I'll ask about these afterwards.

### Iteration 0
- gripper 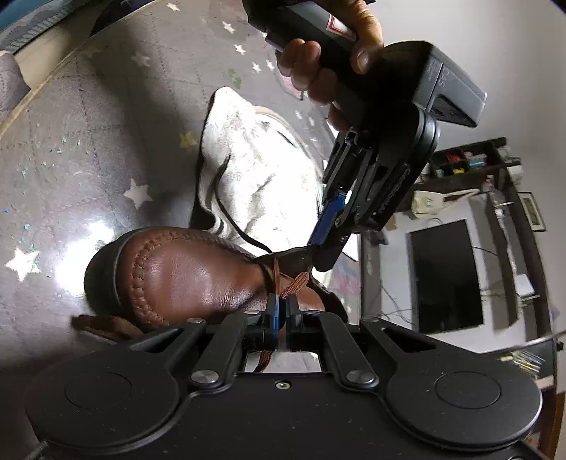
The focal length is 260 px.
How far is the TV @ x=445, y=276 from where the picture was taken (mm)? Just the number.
2034

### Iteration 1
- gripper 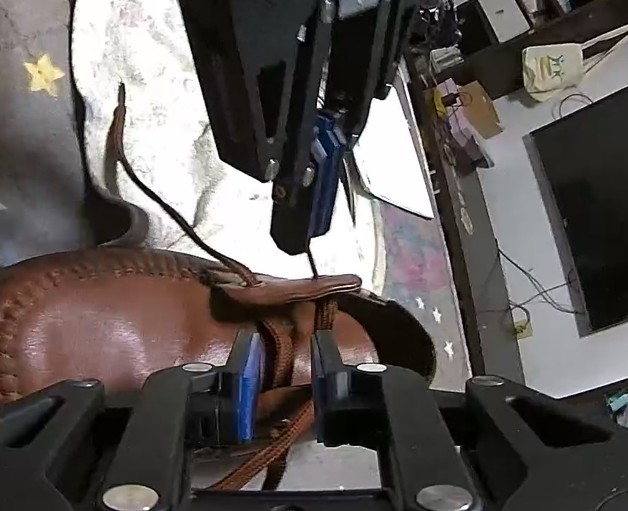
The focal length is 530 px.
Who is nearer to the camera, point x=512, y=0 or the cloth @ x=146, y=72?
cloth @ x=146, y=72
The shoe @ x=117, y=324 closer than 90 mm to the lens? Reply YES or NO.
NO

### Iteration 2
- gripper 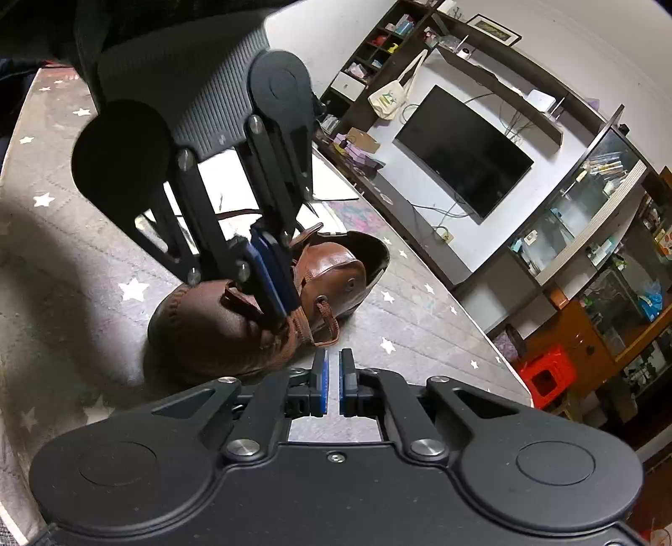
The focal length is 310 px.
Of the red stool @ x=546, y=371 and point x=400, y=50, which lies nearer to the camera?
red stool @ x=546, y=371
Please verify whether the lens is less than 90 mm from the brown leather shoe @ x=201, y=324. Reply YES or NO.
NO
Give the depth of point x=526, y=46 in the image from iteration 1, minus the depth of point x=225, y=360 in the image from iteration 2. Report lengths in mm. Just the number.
2152
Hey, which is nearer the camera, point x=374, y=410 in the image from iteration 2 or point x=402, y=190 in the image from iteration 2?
point x=374, y=410 in the image from iteration 2
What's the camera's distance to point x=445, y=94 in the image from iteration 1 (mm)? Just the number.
2411
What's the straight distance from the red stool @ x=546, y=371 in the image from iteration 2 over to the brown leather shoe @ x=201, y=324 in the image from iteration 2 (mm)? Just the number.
2176
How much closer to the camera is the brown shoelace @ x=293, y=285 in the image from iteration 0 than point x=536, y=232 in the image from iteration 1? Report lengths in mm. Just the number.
2180
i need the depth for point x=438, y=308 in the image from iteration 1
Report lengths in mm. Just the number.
565
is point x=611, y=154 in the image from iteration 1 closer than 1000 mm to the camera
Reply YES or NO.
NO
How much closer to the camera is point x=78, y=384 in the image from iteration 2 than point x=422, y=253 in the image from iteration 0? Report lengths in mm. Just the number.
2130
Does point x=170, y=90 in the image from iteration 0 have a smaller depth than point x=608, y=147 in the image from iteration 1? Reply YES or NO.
YES
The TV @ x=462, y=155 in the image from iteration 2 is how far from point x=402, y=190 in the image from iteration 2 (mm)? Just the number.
599
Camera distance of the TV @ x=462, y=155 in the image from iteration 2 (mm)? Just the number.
2151
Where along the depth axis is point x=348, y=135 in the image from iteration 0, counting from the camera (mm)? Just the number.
183
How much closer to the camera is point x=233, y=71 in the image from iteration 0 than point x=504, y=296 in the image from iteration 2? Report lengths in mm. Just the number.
1680
